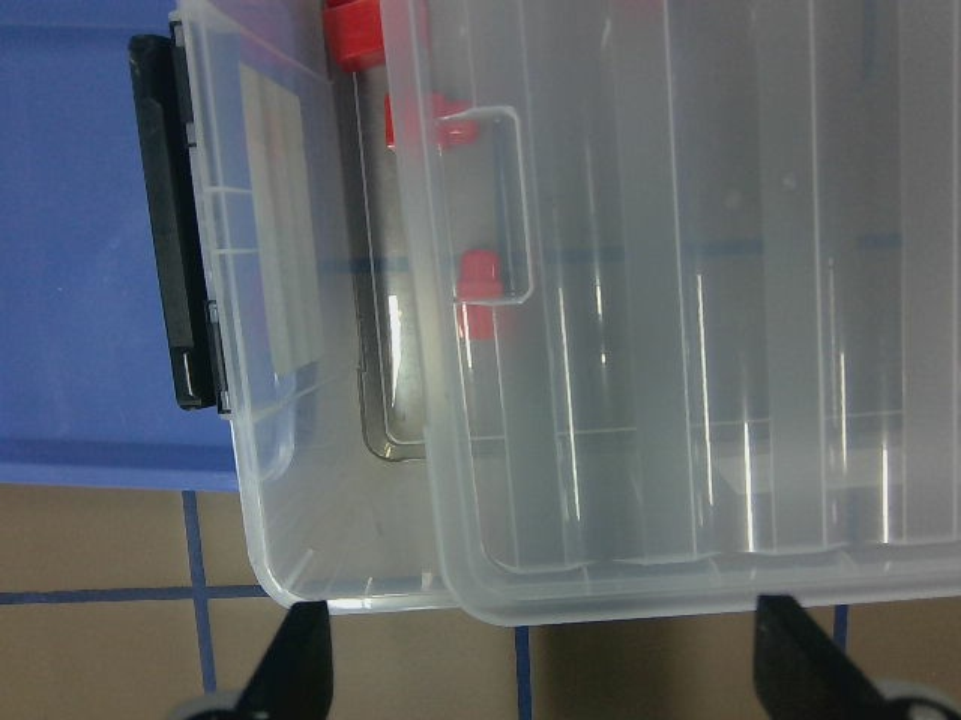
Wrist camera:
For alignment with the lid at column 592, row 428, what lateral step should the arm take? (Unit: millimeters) 62 mm to the right
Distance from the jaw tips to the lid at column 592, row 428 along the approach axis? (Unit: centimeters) about 33.9 cm
